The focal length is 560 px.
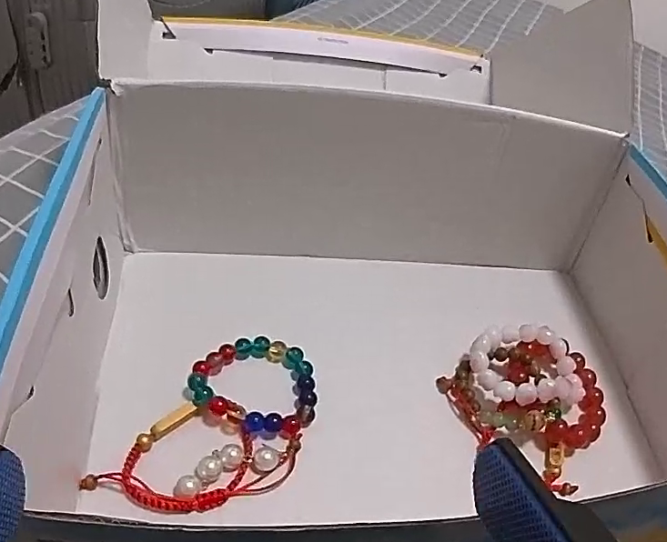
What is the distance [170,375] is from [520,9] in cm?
116.7

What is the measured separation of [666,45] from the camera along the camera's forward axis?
43.09 inches

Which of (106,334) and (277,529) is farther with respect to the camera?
(106,334)

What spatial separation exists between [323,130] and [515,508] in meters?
0.253

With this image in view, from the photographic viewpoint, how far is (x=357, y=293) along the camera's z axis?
354 mm

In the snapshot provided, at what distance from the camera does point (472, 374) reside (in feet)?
1.003

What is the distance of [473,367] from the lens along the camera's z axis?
12.03 inches

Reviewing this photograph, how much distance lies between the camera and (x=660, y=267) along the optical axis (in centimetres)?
30.6

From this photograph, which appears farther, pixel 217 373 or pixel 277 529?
pixel 217 373

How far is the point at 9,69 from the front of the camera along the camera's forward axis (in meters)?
0.683

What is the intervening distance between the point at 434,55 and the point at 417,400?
38.3 cm

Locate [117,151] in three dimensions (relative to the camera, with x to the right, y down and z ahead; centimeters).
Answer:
(-12.1, -7.0, 29.8)

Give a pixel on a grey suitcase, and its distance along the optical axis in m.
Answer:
(34, 30), 0.619 m

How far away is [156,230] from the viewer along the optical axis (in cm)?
34.0

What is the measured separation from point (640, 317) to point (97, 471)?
33.1cm

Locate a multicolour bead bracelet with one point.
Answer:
(258,385)

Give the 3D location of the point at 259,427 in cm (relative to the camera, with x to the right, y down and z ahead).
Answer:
(-3.5, 7.6, 26.3)

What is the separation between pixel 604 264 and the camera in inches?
14.39
